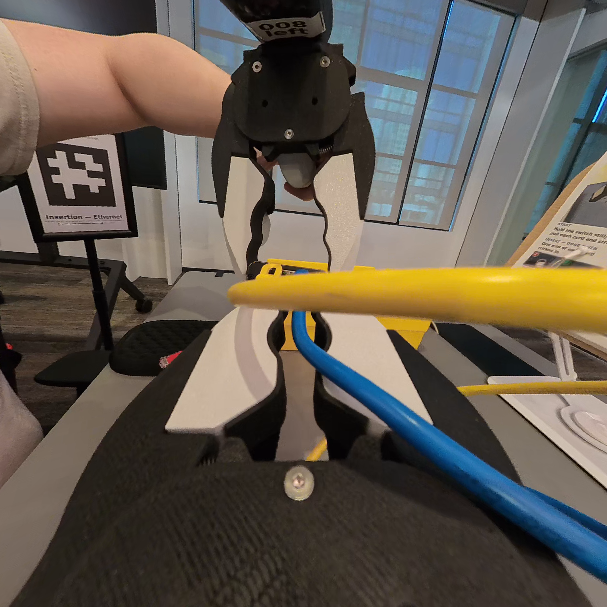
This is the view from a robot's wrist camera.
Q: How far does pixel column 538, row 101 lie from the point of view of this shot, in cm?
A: Roughly 248.4 cm from the viewpoint.
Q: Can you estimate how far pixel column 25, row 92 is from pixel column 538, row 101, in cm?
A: Just about 379.6 cm.
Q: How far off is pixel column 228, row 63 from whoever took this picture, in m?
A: Maybe 2.312 m.
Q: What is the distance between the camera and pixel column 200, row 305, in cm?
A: 54.9 cm, roughly.
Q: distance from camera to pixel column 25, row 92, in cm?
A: I'd say 25.0 cm.
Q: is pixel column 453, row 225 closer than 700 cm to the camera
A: yes
